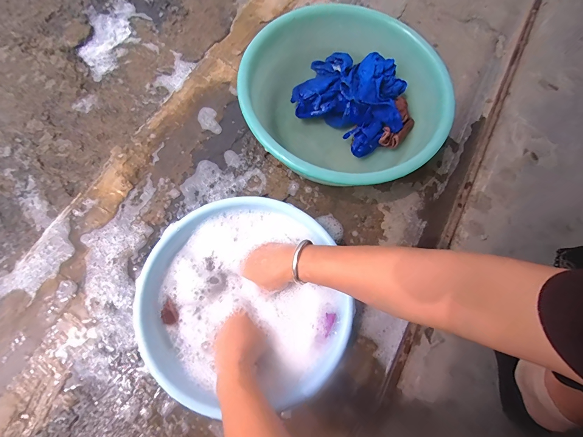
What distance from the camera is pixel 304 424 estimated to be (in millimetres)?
456

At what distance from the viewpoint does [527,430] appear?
473 mm

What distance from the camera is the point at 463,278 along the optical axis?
0.895 feet

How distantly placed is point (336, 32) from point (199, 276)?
0.52 meters

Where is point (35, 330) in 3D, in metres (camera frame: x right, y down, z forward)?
(-0.391, 0.171, 0.461)

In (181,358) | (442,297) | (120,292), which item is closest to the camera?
(442,297)

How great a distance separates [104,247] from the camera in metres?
0.51

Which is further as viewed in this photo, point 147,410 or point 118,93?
point 118,93

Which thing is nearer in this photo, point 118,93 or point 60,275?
point 60,275

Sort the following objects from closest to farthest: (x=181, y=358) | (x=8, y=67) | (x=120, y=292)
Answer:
(x=181, y=358) < (x=120, y=292) < (x=8, y=67)

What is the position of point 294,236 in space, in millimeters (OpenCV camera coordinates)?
(4, 26, 453)

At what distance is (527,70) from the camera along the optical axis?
709 mm

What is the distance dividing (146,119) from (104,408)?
0.49 meters

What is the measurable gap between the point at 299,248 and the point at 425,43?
44.6cm

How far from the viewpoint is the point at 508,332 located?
0.838ft

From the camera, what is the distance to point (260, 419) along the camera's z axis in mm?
295

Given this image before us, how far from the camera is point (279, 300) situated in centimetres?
43.9

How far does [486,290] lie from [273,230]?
0.28m

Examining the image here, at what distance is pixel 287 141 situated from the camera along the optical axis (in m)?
0.56

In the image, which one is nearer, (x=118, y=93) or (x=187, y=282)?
(x=187, y=282)

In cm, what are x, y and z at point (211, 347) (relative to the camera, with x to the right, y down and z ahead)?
(-10.9, 17.8, 41.3)

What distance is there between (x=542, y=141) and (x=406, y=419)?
64.3cm

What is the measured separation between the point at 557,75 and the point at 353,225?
0.66 metres
